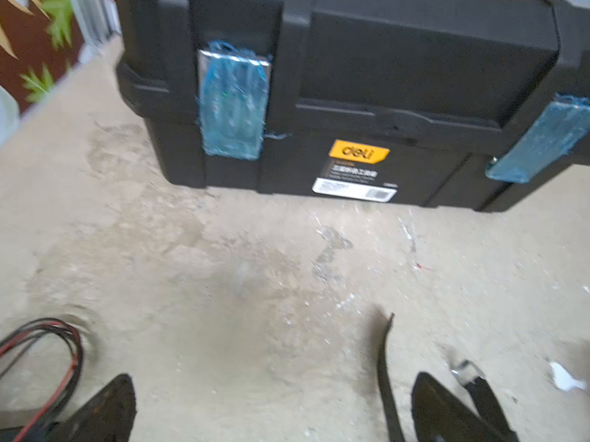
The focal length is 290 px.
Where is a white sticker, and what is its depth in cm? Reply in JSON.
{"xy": [355, 190], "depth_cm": 29.5}
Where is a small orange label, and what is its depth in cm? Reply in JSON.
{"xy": [357, 152], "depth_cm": 25.3}
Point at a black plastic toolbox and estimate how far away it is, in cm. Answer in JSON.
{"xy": [424, 63], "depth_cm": 19.2}
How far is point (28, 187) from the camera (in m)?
0.272
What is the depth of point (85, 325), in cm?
21.8
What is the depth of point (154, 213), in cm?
27.7
